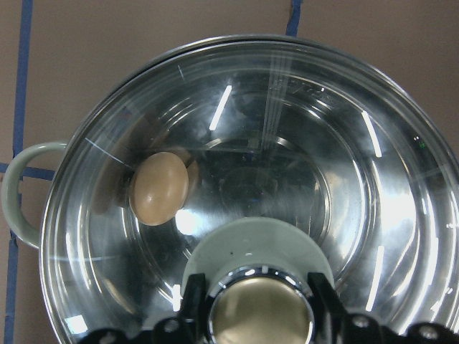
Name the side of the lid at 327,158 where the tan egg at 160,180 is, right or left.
left
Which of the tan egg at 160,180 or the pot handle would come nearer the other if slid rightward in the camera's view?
the pot handle
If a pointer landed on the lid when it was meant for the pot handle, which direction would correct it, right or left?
left
